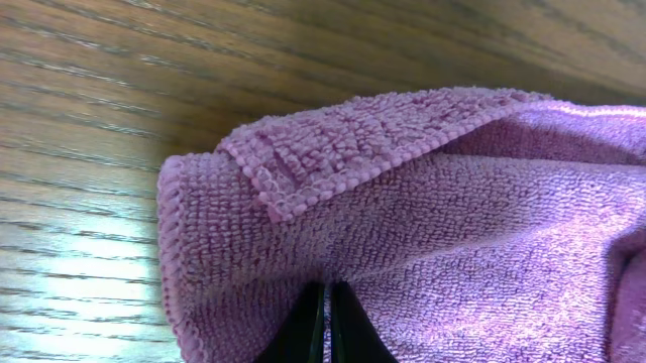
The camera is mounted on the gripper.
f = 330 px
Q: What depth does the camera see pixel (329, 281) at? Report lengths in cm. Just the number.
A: 9.1
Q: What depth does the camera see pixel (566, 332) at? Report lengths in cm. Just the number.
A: 12.4
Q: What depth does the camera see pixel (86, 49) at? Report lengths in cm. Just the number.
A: 7.1
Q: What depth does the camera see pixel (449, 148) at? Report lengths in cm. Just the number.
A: 9.4
